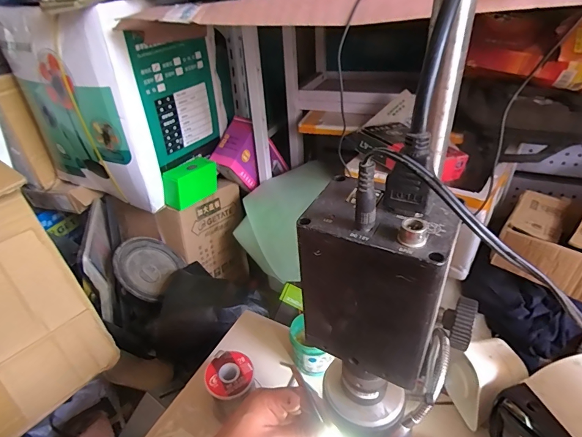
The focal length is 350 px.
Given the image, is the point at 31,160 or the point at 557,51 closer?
the point at 557,51

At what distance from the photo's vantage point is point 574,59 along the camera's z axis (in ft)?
2.523

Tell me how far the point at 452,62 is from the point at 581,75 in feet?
2.475

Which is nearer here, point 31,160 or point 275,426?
point 275,426

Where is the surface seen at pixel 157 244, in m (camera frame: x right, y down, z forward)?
(-0.385, 0.075, 0.980)

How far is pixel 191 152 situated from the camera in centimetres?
97.9

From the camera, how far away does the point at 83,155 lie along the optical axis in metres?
0.914

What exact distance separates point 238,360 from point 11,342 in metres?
0.479

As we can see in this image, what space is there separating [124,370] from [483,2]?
0.978m

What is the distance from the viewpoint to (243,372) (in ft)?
1.448

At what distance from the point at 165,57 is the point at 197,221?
0.438 meters

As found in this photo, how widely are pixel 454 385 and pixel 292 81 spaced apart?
936mm

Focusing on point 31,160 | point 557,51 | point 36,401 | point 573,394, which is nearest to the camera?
point 573,394

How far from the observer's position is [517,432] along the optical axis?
0.369 m

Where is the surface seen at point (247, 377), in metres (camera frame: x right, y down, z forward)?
(-0.056, 0.198, 0.436)

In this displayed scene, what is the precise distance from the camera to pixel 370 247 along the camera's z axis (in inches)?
6.01

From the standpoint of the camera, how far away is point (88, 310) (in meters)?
0.701

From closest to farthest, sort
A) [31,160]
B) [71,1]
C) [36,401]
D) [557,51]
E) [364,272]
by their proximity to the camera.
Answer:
[364,272] → [36,401] → [71,1] → [557,51] → [31,160]

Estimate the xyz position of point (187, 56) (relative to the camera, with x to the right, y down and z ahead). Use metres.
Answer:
(-0.261, -0.404, 0.863)

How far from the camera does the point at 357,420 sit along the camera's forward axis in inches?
9.68

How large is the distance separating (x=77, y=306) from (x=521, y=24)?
112.8cm

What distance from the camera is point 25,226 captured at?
68.5 centimetres

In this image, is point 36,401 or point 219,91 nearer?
point 36,401
